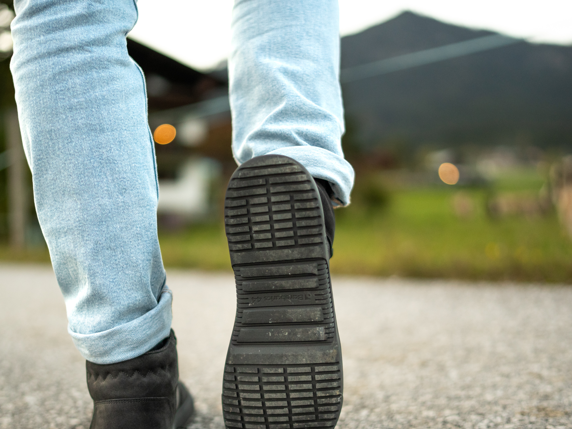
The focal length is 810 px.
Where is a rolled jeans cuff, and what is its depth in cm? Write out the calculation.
Location: (128, 335)
Edge pixels: (84, 356), (172, 314)
Apparent size = sqrt((172 - 84)**2 + (356 - 314)**2) = 98 px
Physical size ~ 8.8 cm
Distance = focal length * physical size / apparent size = 810 * 8.8 / 98 = 72.7 cm
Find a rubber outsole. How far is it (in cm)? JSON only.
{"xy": [280, 315], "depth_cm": 72.1}
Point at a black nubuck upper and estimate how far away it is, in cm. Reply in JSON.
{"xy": [136, 413], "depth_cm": 74.2}
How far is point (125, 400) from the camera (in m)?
0.744
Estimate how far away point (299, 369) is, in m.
0.704
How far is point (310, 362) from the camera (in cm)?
70.6
